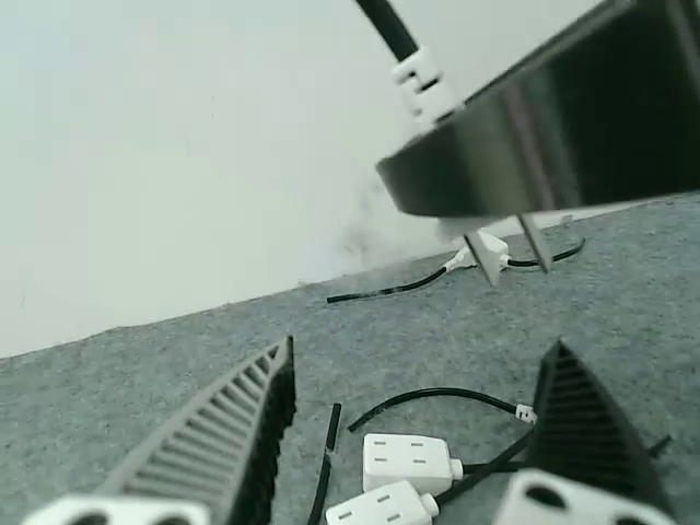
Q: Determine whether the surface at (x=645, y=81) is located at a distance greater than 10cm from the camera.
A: No
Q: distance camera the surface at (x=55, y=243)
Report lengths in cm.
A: It's about 42.3cm away.
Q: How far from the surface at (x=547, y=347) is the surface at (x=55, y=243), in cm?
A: Around 41.4cm.
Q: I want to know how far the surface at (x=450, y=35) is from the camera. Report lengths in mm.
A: 448mm or so.
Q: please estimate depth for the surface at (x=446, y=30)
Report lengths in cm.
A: The depth is 44.5cm.
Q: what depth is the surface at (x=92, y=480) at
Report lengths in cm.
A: I'd say 31.3cm.
